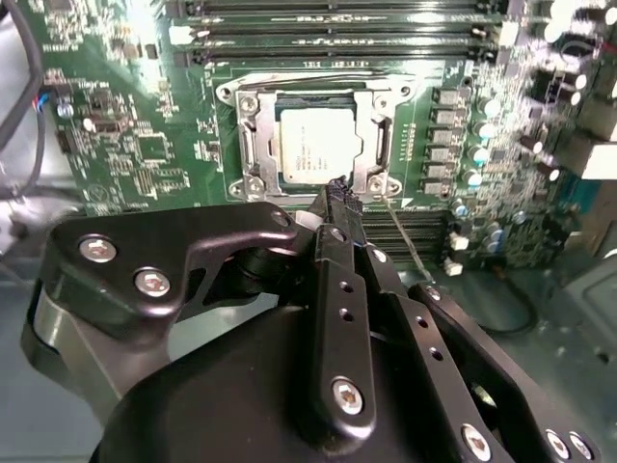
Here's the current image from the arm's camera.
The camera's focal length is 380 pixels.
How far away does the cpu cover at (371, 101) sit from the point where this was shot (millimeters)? Around 196 millimeters.
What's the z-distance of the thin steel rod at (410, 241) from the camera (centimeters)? Around 24.5 centimeters.
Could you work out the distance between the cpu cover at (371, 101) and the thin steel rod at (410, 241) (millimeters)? Around 95 millimeters.
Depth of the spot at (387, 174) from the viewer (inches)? Around 8.6 inches.
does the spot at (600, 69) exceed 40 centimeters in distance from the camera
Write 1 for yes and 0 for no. 0
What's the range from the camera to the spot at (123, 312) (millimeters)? Around 64 millimeters.
